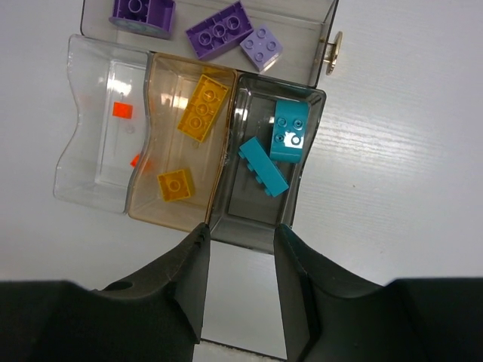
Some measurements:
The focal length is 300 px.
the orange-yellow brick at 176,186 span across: 3.5 centimetres
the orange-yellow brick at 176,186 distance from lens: 32.9 centimetres
